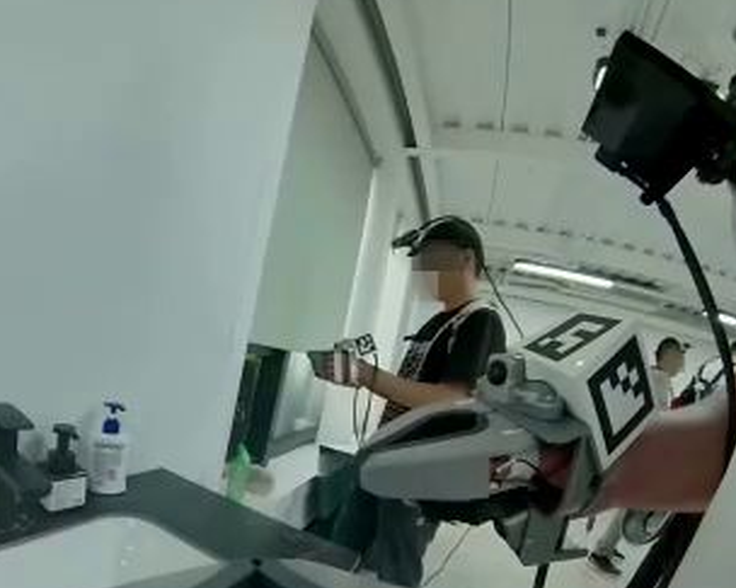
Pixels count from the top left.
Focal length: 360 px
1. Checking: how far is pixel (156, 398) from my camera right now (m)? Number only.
0.639
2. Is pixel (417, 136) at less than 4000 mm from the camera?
yes
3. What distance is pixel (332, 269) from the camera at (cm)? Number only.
201.3
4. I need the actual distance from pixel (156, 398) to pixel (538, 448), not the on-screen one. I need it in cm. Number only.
69.7
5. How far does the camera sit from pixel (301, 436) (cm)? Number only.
211.8
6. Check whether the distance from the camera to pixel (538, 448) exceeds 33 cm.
no
